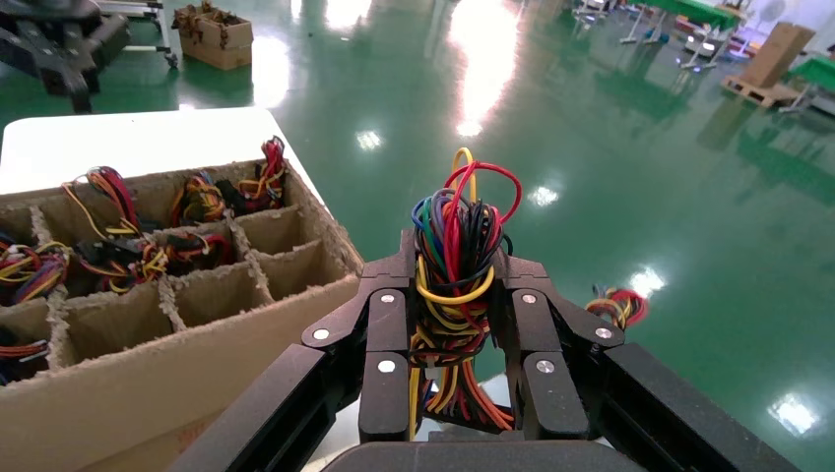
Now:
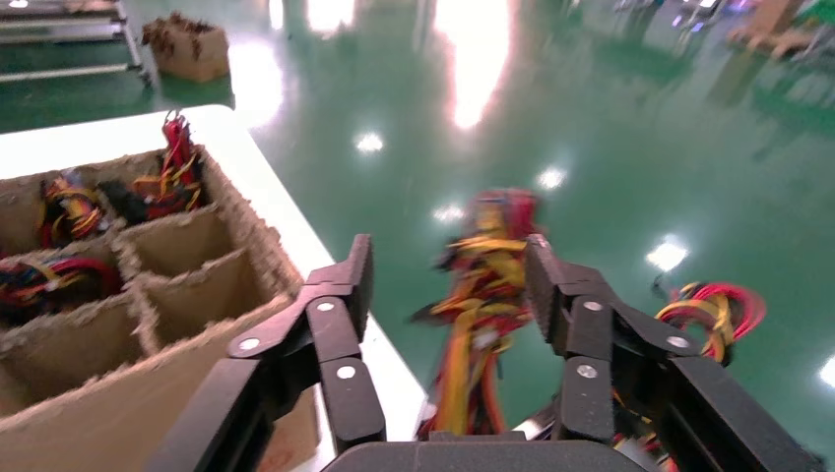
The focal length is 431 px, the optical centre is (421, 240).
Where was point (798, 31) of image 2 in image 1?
[786, 87]
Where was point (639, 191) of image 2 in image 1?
[622, 218]
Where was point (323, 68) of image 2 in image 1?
[340, 68]
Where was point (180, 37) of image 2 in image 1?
[210, 26]
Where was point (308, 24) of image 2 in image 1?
[326, 21]
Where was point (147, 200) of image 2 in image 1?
[246, 196]
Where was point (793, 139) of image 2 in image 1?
[768, 185]
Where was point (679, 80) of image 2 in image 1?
[673, 117]
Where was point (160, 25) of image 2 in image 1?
[192, 11]
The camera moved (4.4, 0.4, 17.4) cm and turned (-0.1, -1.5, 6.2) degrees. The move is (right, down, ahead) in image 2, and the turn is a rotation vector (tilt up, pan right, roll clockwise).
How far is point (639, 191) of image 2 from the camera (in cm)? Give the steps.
Match in image 1: (622, 218)
Lens distortion: small
Corrected for the turn = (622, 218) rotated by (0.1, 1.5, -6.2) degrees = (632, 194)
Parallax in x = 632 - 639 = -7 px, too small to triangulate
Depth ~ 243.4 cm
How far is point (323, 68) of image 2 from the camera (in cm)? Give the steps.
Match in image 1: (340, 68)
Lens distortion: small
Corrected for the turn = (340, 68) rotated by (0.1, 1.5, -6.2) degrees = (334, 77)
Parallax in x = 334 - 323 = 11 px
Pixels from centre = 334 - 421 = -87 px
Depth = (focal length * move right - pixels from centre * move ahead) / parallax = (431 * 4.4 - (-87) * 17.4) / 11 = (1896.4 - (-1513.8)) / 11 = 3410.2 / 11 = 310.0 cm
